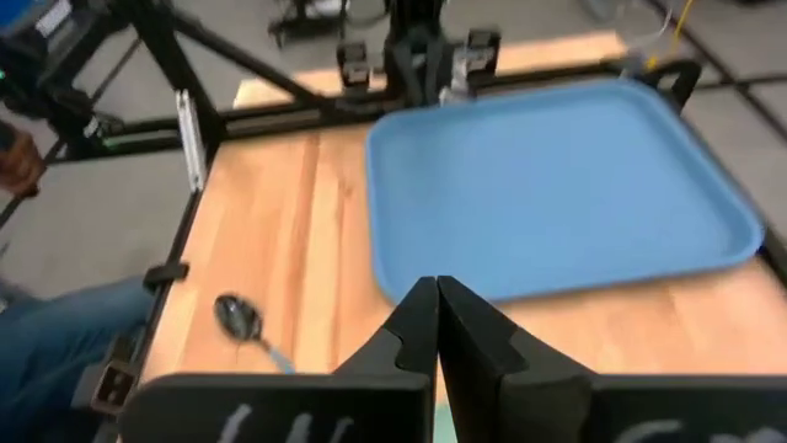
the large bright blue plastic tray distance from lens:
52.8 cm
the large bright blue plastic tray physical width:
43.9 cm
